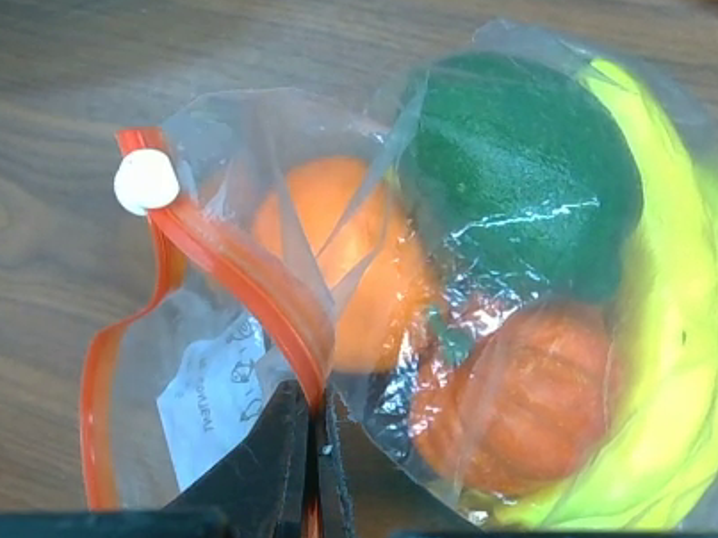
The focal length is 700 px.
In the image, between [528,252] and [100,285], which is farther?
[100,285]

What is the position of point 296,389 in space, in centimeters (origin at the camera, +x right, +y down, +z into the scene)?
(-1.2, 2.3, 13.3)

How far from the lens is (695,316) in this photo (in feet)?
0.77

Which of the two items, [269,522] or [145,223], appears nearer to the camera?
[269,522]

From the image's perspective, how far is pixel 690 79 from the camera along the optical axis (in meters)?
0.31

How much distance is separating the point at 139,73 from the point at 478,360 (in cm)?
23.6

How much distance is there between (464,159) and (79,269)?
22.1 cm

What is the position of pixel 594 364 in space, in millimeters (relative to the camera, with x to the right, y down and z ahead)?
(72, 29, 217)

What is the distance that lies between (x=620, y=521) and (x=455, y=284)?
0.296 ft

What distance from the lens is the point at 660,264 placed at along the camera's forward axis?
233mm

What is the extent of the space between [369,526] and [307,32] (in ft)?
0.97

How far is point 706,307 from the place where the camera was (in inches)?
9.36

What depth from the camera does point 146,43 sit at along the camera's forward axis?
34.9cm

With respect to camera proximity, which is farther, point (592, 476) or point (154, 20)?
point (154, 20)

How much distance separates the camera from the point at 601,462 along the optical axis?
0.21m

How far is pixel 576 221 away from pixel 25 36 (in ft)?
0.97

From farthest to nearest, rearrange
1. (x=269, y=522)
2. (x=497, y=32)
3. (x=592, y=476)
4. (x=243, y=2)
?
(x=243, y=2), (x=497, y=32), (x=592, y=476), (x=269, y=522)

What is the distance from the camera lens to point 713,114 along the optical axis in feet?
1.00

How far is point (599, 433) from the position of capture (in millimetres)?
215

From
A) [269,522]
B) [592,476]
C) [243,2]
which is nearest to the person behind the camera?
[269,522]

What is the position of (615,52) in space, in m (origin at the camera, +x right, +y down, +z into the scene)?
(0.110, -0.093, 0.312)

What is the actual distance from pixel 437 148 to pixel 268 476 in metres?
0.15

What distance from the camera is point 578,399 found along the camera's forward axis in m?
0.21
